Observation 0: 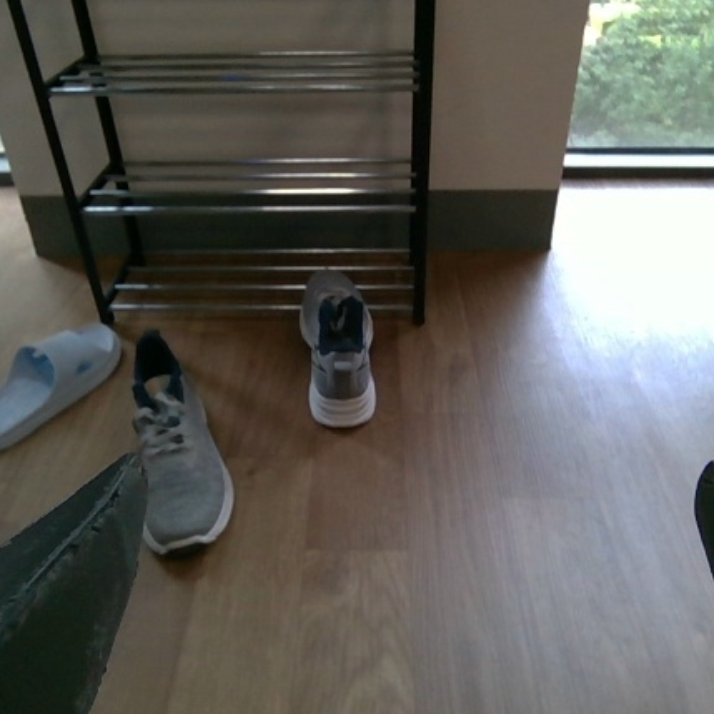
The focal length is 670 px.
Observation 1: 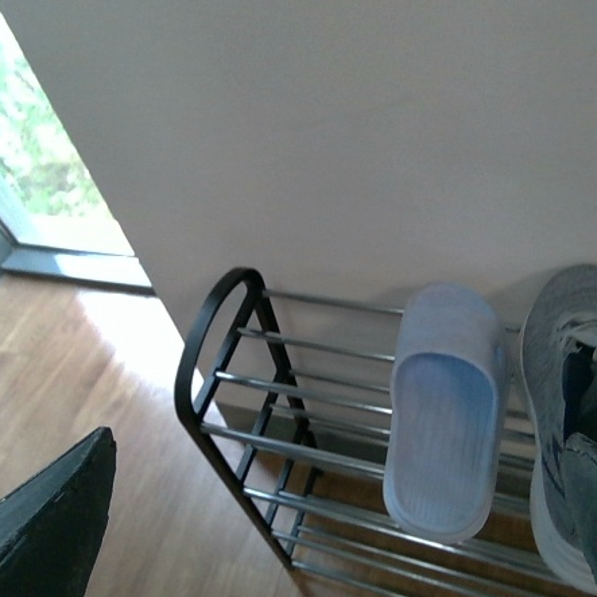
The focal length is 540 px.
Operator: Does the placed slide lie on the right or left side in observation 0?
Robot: Left.
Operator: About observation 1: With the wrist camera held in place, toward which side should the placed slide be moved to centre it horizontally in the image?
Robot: Left.
